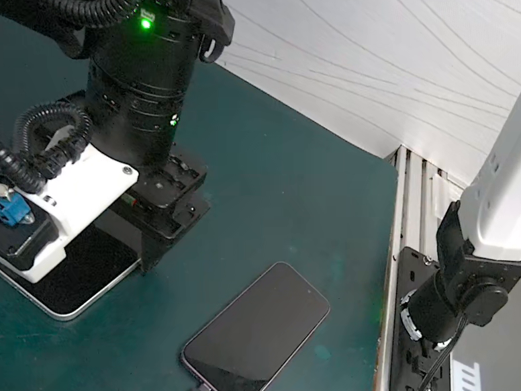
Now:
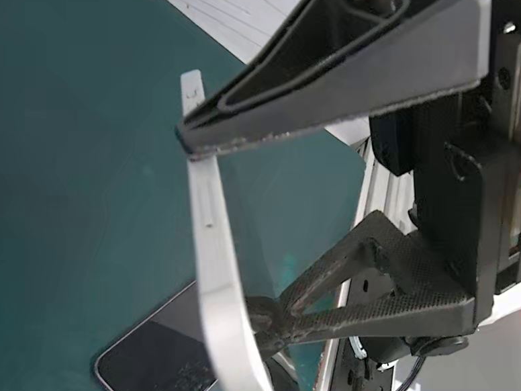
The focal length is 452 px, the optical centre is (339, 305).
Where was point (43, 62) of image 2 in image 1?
hidden
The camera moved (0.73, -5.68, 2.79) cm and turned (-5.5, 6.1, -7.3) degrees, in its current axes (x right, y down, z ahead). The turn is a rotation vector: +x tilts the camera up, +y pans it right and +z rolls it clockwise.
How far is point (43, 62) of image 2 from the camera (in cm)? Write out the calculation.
In image 1: hidden, so can't triangulate
Depth ≈ 38.2 cm
